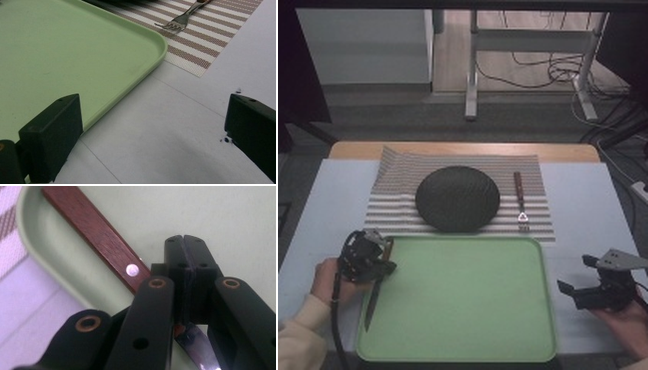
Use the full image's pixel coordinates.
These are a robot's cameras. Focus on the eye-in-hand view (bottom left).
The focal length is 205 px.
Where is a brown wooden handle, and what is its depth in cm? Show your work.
Location: (96, 231)
Endpoints: (86, 241), (107, 222)
Size in pixels = √((107 - 86)² + (241 - 222)²) = 28 px
Actual size ≈ 1.5 cm
Distance from the camera = focal length · actual size / size in pixels = 205 · 1.5 / 28 = 11.0 cm
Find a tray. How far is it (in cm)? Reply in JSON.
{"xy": [274, 216], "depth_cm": 11.9}
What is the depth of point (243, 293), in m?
0.073
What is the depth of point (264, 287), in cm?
11.4
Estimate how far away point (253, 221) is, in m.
0.117
